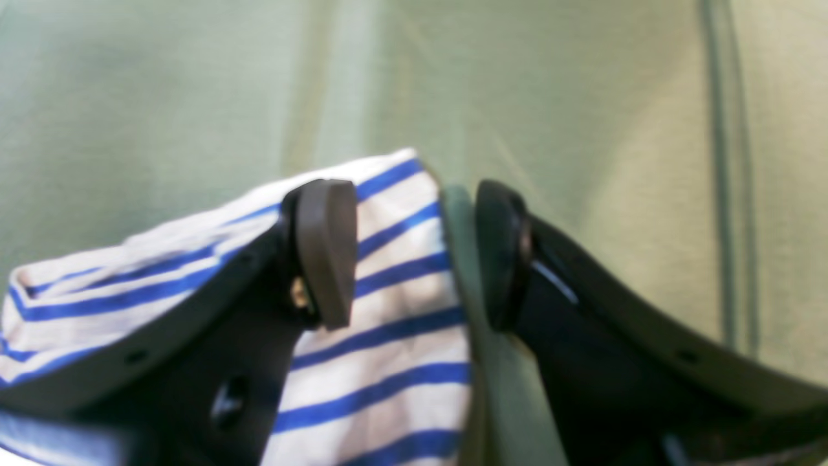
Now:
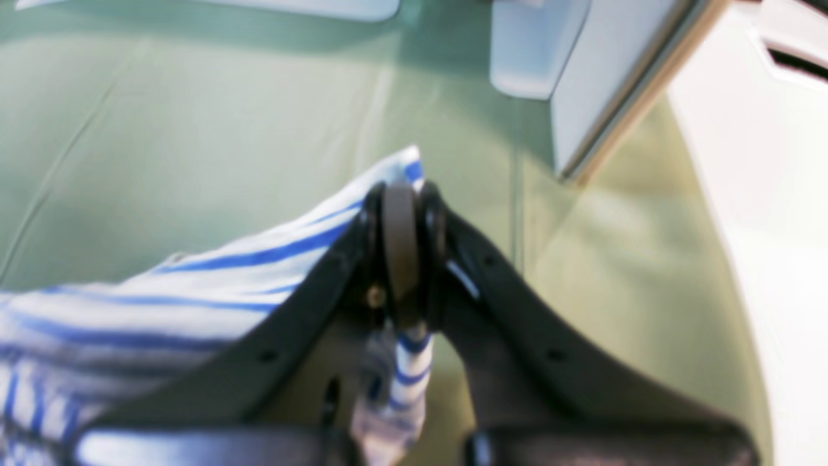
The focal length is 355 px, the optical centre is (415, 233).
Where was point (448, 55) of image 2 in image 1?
out of view
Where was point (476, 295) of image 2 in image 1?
on the gripper
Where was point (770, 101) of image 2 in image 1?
out of view
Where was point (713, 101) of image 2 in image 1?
out of view
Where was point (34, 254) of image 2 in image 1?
out of view
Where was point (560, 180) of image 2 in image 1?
out of view
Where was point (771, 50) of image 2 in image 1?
out of view
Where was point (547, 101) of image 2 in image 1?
out of view
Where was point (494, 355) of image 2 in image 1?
on the gripper
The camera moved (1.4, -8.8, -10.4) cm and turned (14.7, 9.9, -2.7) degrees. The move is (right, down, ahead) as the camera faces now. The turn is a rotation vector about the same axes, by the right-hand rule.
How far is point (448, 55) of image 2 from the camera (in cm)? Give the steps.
In image 1: out of view, so can't triangulate
Depth by eye: about 37.9 cm
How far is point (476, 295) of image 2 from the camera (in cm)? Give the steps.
In image 1: it moves with the camera, so can't triangulate
Depth by eye: about 7.7 cm
